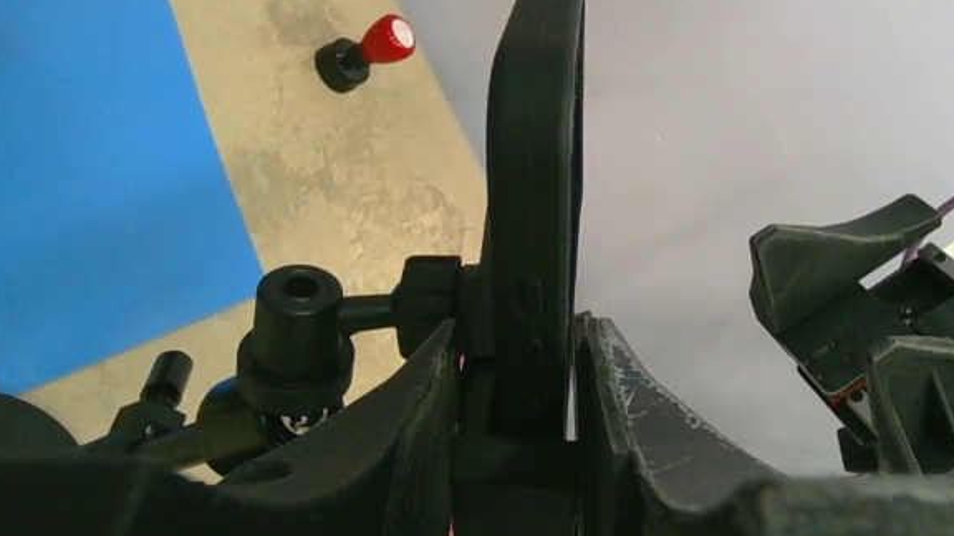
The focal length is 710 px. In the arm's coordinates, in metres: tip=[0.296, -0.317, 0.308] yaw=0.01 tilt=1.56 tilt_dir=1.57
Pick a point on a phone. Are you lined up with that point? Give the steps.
Phone: pixel (535, 124)
Spot straight below the gripper: (250, 431)
Error right in the picture: about -0.052 m (as if seen from straight overhead; perspective puts the point's pixel right of the landing spot)
Error up in the picture: about -0.006 m (as if seen from straight overhead; perspective puts the point's pixel above the landing spot)
Picture right, in the arm's axes = (cos(yaw), sin(yaw)) = (cos(0.01), sin(0.01)) = (1.000, 0.010)
Picture up, in the arm's axes = (-sin(yaw), cos(yaw)) = (-0.010, 1.000)
Move = error right * picture right + error up * picture up = -0.052 * (1.000, 0.010) + (-0.006) * (-0.010, 1.000) = (-0.052, -0.007) m
Goal = tip + move = (0.296, -0.317) + (-0.052, -0.007) = (0.244, -0.324) m
Distance to move = sqrt((-0.052)^2 + (-0.007)^2) = 0.052 m
Lined up (within 0.02 m)? 0.052 >= 0.02, so no
